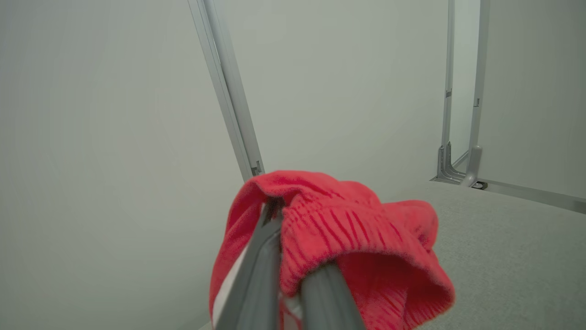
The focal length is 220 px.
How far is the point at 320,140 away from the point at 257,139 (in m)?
0.217

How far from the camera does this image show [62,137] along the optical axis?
385 mm

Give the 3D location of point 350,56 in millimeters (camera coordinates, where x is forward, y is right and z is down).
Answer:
(712, 182, -380)

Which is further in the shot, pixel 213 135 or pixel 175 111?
pixel 213 135

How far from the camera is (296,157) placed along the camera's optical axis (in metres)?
0.696

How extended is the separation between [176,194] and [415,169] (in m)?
1.047

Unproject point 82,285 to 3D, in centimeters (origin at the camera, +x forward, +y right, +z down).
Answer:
(44.9, -44.6, 23.2)

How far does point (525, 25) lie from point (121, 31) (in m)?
1.221

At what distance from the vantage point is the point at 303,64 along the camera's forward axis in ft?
2.065

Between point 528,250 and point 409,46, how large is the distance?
792mm

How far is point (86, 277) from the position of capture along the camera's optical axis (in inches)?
17.77

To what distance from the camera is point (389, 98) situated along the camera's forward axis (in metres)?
0.860

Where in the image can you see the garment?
(366, 238)

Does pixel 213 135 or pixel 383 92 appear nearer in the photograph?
pixel 213 135

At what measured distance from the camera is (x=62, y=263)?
0.422 meters

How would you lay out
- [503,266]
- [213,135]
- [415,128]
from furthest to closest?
[415,128] → [213,135] → [503,266]

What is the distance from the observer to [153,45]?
431 mm

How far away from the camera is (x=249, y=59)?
1.798 feet
